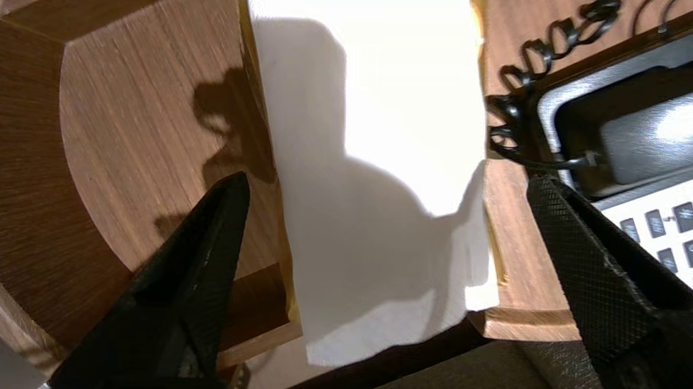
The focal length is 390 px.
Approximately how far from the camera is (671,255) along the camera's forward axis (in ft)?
0.659

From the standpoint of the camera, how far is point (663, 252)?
0.659ft

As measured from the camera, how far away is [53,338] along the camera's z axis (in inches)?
8.25

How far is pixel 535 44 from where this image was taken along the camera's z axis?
0.680 ft
